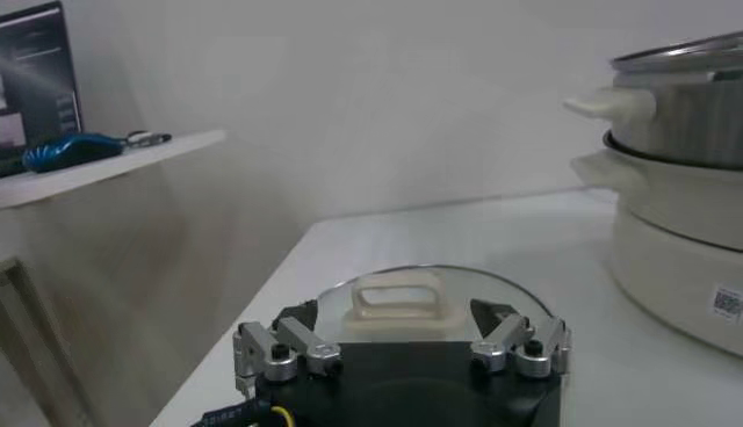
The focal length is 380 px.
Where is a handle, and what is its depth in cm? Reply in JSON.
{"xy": [622, 106], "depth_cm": 28.6}
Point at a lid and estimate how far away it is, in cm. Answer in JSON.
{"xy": [711, 53], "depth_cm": 23.4}
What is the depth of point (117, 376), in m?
1.013
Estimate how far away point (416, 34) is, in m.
0.624
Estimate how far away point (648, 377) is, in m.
0.281
